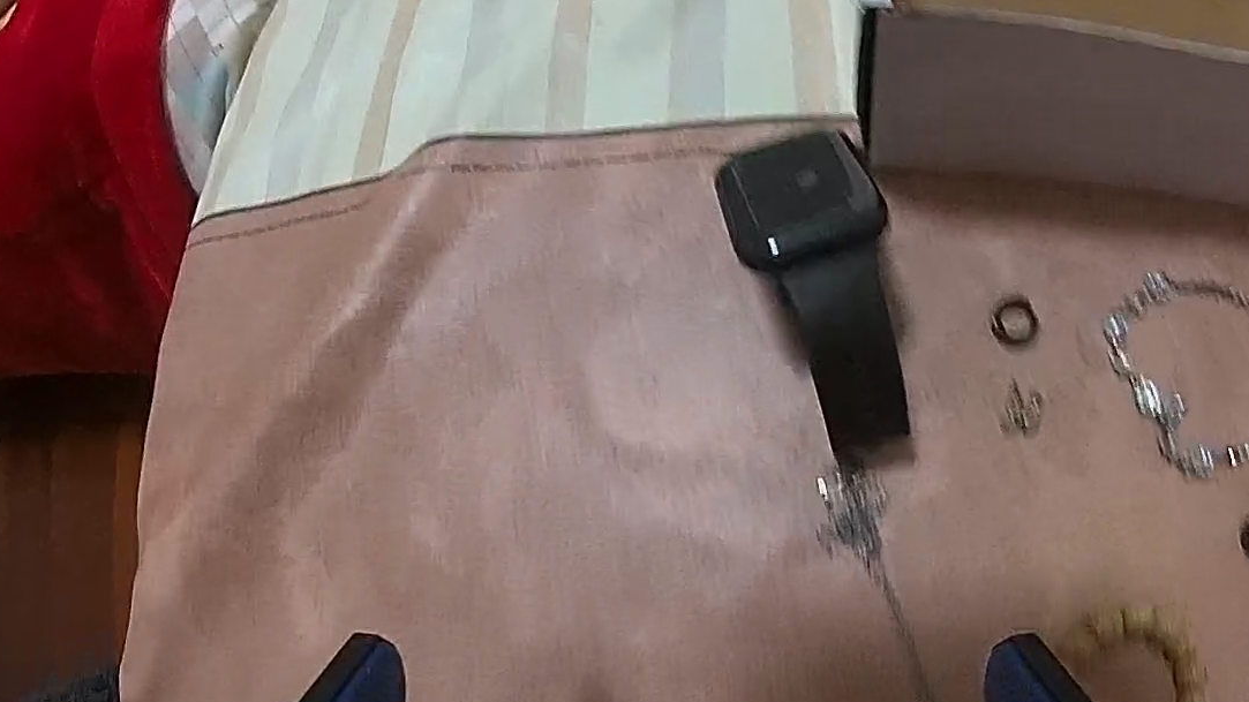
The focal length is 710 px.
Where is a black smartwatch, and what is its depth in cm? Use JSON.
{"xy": [803, 213], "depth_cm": 14.1}
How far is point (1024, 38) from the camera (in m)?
0.127
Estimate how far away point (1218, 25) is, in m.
0.176
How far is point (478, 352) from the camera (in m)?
0.203
